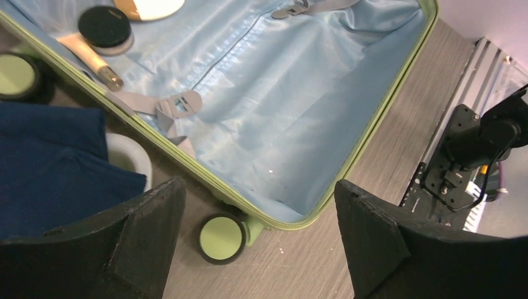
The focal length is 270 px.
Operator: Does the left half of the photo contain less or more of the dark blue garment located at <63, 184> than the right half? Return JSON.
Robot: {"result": "more"}
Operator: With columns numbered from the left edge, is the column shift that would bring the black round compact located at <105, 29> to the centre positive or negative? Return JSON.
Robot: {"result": "positive"}
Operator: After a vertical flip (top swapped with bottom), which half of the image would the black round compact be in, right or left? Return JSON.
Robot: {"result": "left"}
